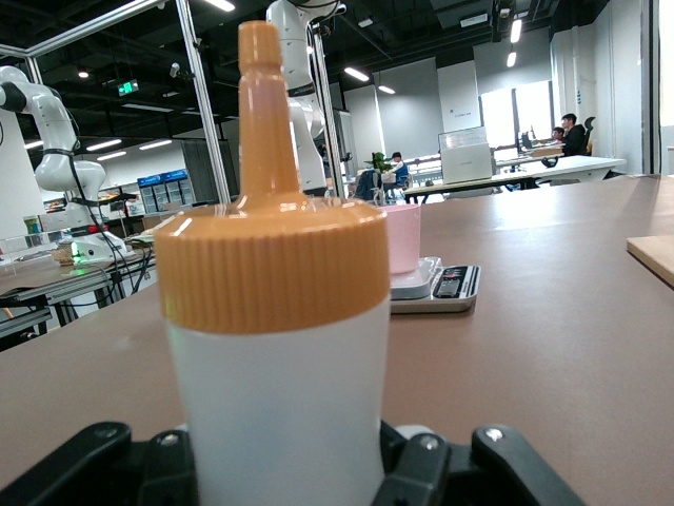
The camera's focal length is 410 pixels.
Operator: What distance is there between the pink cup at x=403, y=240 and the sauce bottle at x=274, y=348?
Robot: approx 45.4 cm
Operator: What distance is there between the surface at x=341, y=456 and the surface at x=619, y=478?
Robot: approx 20.7 cm
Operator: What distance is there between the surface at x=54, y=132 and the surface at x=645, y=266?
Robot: approx 184.7 cm
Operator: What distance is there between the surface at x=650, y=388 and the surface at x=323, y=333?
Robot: approx 30.8 cm
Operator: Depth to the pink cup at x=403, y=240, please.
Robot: It's about 51.7 cm away.
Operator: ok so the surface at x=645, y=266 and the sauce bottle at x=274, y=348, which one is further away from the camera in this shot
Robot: The surface at x=645, y=266 lies farther out.
